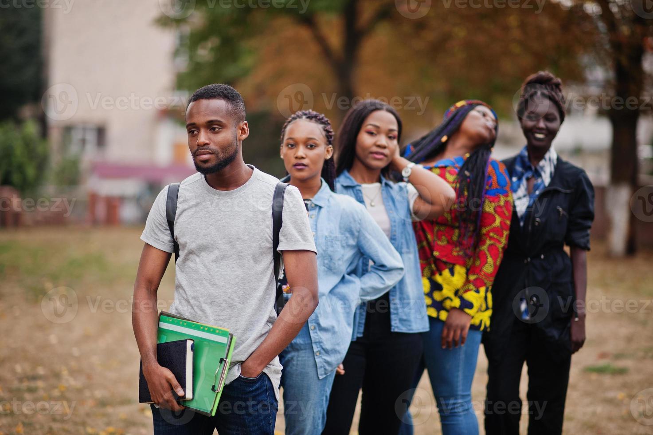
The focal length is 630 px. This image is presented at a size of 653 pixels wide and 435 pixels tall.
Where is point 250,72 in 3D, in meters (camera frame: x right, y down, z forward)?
(-2.80, -5.31, 22.98)

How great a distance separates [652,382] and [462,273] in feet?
13.0

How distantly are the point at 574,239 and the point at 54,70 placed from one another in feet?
115

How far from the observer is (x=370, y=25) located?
18.3 metres

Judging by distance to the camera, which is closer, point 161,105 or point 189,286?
point 189,286

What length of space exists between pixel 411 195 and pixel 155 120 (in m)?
33.8

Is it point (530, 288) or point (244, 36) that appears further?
point (244, 36)

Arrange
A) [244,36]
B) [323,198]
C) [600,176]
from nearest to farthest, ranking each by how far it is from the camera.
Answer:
[323,198] → [244,36] → [600,176]

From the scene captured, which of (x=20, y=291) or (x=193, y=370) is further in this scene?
(x=20, y=291)

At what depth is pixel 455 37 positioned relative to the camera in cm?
1506

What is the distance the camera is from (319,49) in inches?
777

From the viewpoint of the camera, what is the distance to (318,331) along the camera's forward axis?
3.11 m

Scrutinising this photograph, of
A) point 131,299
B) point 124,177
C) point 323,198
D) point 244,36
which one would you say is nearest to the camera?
point 323,198

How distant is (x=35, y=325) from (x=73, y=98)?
27629mm

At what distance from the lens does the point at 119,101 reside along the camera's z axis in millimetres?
35750

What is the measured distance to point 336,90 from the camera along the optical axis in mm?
18672

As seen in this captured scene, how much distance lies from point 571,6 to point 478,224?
11.6 meters

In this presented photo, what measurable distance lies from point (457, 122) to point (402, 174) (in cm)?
58

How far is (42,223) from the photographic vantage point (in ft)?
74.2

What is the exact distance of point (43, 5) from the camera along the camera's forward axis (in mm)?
31719

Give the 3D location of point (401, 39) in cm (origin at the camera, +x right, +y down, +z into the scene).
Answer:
(218, -517, 1820)

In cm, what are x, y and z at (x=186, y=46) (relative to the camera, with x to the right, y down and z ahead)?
(-465, -566, 2080)

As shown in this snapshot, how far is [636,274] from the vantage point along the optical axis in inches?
495
